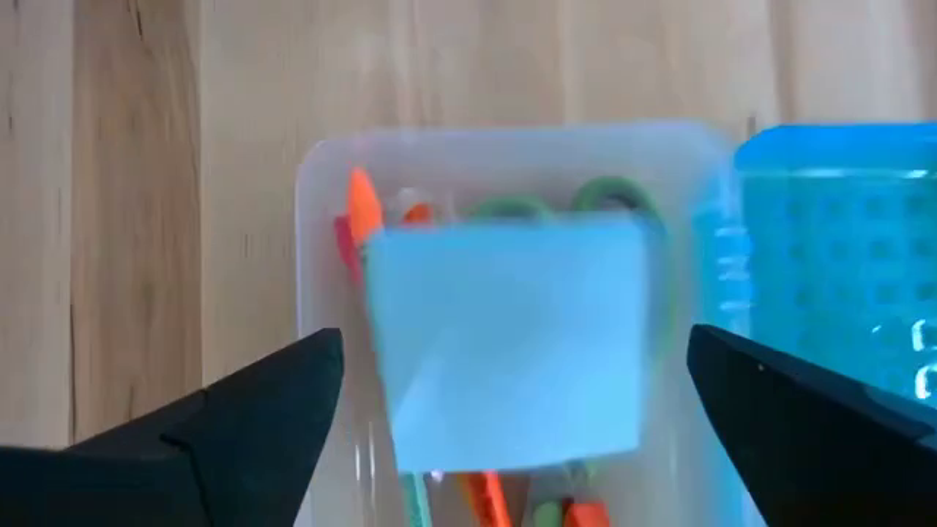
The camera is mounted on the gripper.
**Question:** How far must I translate sideways so my jaws align with the orange pencil at (360, 198)?
**Answer:** left 1.9 inches

**Question:** How far should I advance the hand so its fingertips are level with the orange pencil at (360, 198)?
**Answer:** 2.3 inches

**Question:** From what the wrist cam shows, up or down to be dead-on the orange pencil at (360, 198)?
**Answer:** up

